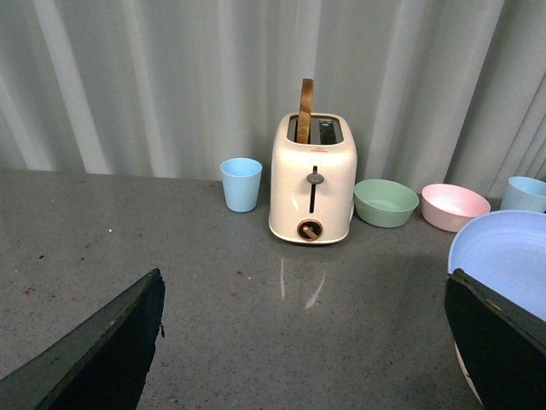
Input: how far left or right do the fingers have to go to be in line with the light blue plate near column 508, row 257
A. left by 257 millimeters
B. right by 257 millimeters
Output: B
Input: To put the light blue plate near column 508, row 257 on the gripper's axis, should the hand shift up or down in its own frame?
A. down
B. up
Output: A
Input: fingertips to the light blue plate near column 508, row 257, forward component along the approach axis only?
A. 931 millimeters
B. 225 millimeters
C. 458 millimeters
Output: B
